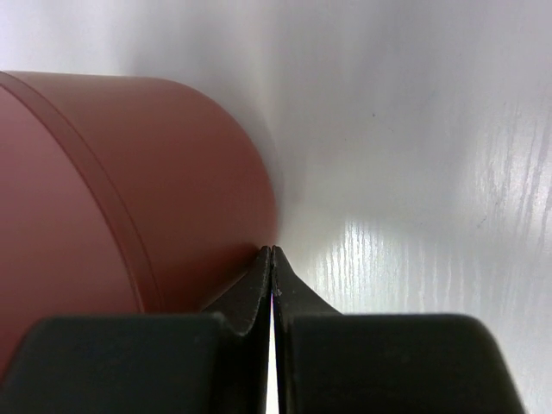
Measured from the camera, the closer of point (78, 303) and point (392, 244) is point (78, 303).
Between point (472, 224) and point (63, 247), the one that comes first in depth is point (63, 247).
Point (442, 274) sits 14.8 cm from the camera.
